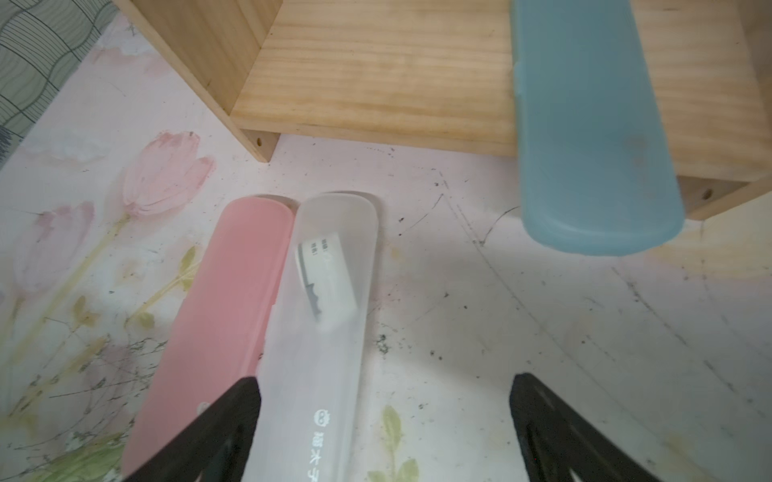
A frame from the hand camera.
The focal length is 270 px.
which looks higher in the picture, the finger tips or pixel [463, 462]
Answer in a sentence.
In the picture, the finger tips appear higher than pixel [463, 462].

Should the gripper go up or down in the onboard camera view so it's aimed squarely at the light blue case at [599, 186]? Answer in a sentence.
Aiming the end effector at the light blue case requires, in the camera image, a move up.

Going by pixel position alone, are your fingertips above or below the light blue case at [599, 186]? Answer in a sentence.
In the picture, the fingertips are below the light blue case at [599, 186].

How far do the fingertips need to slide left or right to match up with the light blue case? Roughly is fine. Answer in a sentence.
The left/right gap between the gripper fingers and the light blue case measures 5 in to the right.

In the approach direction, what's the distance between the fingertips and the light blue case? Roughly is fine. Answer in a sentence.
Moving straight along its axis, the tool tip reaches the level of the light blue case after 3 in.

